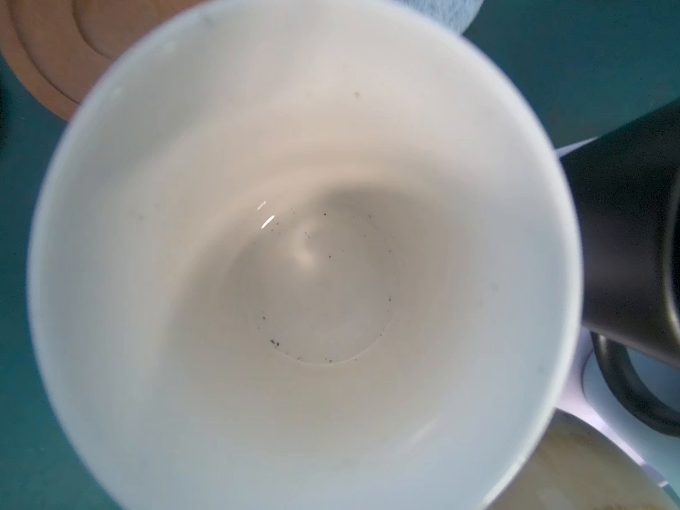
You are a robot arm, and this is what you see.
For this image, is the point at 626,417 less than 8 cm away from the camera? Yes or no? no
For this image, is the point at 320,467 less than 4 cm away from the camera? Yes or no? no
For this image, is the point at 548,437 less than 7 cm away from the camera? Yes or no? no
